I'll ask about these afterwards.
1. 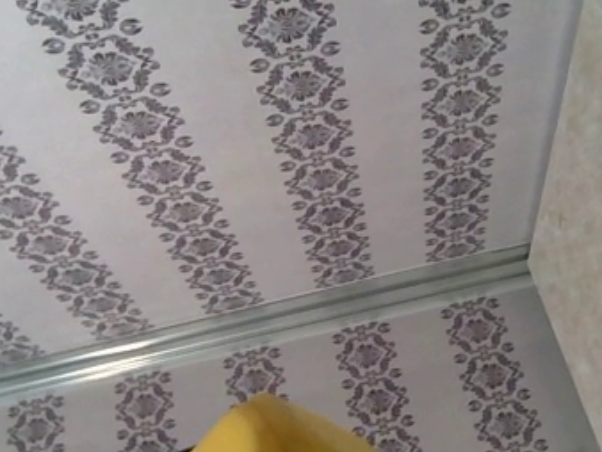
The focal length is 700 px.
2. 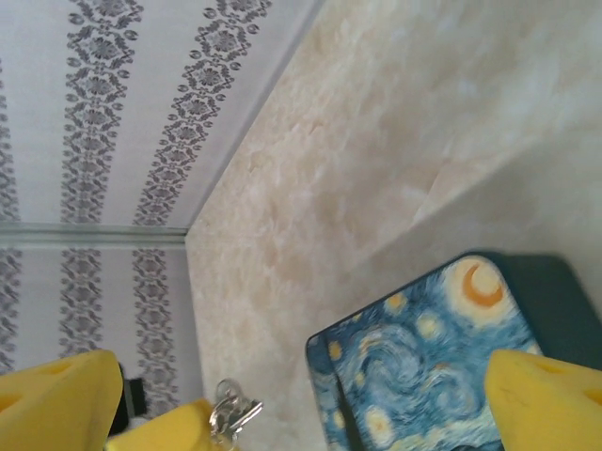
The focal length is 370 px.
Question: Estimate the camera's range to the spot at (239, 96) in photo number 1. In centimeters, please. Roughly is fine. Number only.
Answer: 58

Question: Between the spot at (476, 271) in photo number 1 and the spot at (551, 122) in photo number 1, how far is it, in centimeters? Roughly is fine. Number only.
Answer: 23

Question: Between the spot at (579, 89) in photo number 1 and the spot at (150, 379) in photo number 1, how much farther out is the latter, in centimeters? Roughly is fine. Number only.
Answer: 32

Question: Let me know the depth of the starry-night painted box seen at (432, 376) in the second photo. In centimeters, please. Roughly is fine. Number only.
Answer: 19

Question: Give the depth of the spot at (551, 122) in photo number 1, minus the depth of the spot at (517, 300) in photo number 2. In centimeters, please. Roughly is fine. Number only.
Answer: 49

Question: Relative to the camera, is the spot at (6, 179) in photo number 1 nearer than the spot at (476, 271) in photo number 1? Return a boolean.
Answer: True

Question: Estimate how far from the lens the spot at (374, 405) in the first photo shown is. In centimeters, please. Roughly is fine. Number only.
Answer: 78

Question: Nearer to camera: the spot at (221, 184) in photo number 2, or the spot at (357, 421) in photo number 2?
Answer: spot at (357, 421) in photo number 2

